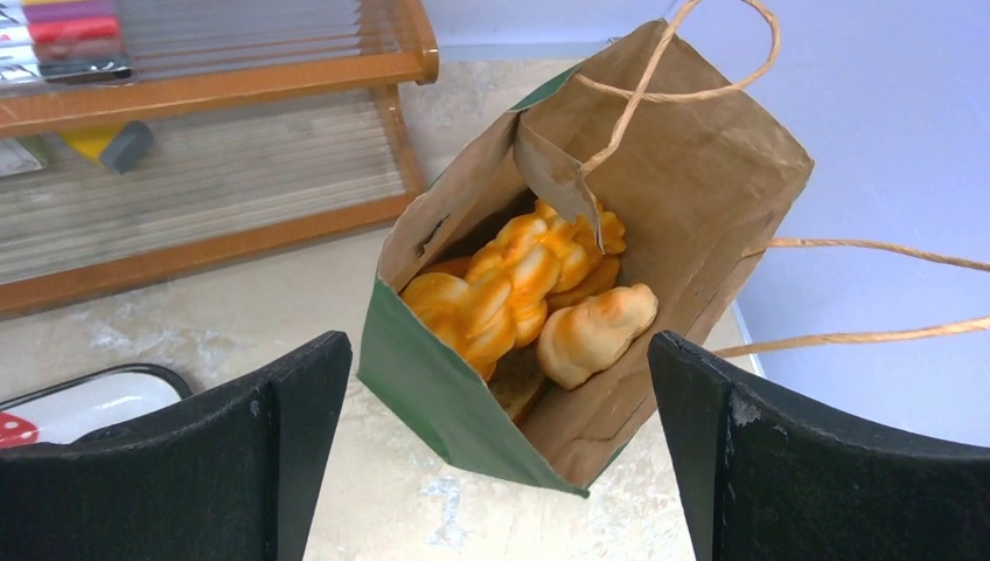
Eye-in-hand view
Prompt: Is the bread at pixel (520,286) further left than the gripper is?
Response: No.

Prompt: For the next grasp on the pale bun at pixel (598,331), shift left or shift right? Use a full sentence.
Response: With respect to the fingers, the pale bun at pixel (598,331) is located on the right.

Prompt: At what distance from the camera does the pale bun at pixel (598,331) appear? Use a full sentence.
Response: From the viewpoint of this photo, the pale bun at pixel (598,331) is 28.4 cm away.

